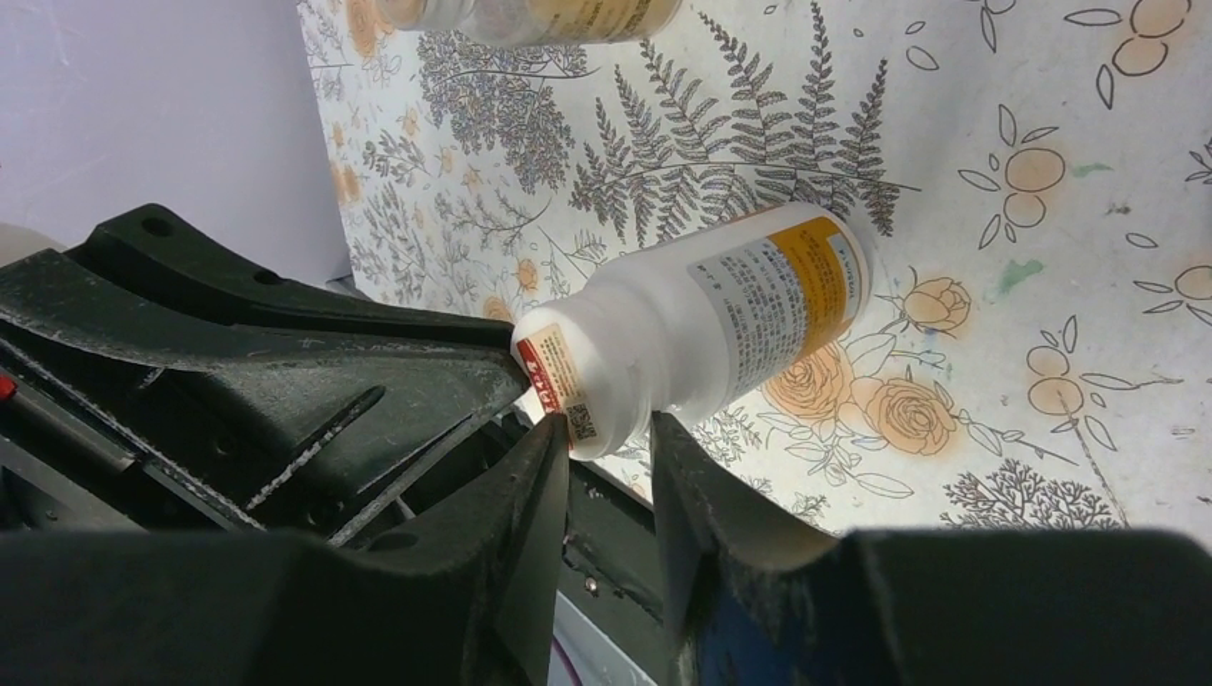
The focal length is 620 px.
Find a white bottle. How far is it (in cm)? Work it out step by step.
Location: (696, 315)
Opposite edges: (658, 244), (738, 396)
Apparent size = √((738 − 658)² + (396 − 244)²) = 172 px
True size ≈ 4.5 cm
Depth = focal length × true size ÷ apparent size = 620 × 4.5 ÷ 172 = 16.2 cm
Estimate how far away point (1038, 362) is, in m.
0.167
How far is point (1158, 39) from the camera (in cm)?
12.9
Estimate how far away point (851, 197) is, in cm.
19.1
